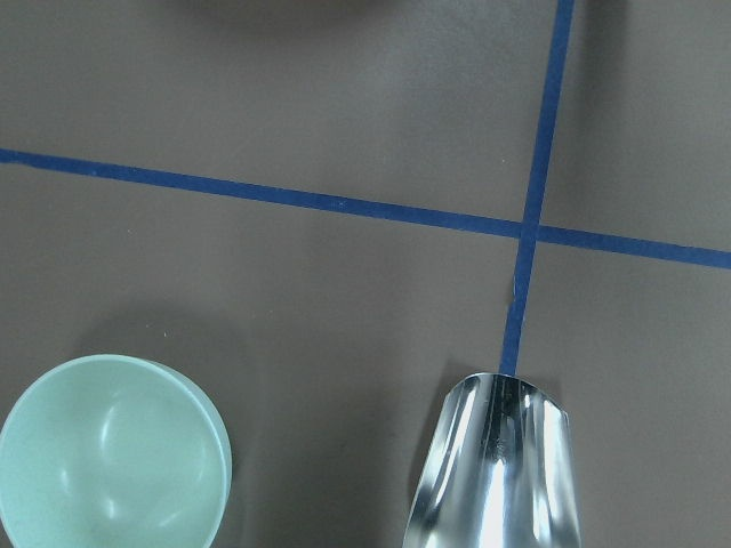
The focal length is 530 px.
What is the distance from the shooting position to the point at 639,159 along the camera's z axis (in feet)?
1.047

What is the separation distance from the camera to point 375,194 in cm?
33.5

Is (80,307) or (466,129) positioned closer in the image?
(466,129)

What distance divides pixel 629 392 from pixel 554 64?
205 millimetres

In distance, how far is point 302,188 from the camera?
34.0cm

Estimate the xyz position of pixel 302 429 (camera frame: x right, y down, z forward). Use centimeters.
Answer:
(-4.1, 10.0, 33.6)

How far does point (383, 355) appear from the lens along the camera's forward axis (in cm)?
33.2

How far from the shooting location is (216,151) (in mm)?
346

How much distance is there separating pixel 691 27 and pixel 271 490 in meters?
0.387

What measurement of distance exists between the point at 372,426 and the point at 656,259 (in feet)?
0.656

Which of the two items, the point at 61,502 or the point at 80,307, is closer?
the point at 61,502

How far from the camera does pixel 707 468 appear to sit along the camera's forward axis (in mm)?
311

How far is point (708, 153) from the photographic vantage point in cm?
31.5

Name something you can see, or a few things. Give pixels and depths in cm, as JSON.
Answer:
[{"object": "metal scoop", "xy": [497, 468], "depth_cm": 29.8}]

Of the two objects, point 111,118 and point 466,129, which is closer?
point 466,129

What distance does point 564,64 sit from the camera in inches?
12.80

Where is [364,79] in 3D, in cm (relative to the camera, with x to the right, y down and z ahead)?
(-0.1, -12.3, 33.7)

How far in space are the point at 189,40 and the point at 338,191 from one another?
0.143 metres
